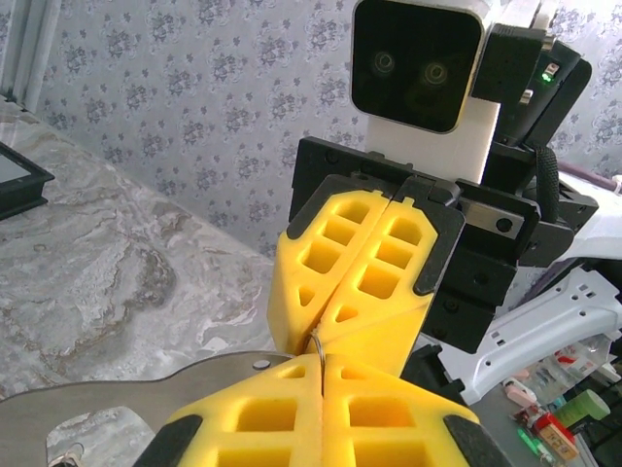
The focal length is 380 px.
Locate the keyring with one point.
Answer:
(320,346)

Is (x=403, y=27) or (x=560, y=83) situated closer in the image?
(x=403, y=27)

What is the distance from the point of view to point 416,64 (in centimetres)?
12.8

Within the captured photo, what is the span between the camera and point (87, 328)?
0.398 meters

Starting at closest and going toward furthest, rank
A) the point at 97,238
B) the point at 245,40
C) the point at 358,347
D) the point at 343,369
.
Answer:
the point at 343,369
the point at 358,347
the point at 97,238
the point at 245,40

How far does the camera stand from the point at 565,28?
1.824ft

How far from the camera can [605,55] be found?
565 mm

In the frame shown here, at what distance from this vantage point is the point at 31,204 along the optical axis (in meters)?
0.474

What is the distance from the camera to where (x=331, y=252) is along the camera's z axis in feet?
0.392

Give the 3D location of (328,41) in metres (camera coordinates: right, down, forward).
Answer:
(0.019, -0.306, 0.602)

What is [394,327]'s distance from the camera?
10.5 cm

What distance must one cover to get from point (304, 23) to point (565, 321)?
544 millimetres

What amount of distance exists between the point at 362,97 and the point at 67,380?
371 millimetres

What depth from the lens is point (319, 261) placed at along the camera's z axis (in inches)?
4.77

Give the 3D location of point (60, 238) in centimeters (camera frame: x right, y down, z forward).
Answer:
(-31.6, 0.6, 46.7)

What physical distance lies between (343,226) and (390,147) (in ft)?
0.166

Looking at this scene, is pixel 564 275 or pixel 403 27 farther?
pixel 564 275
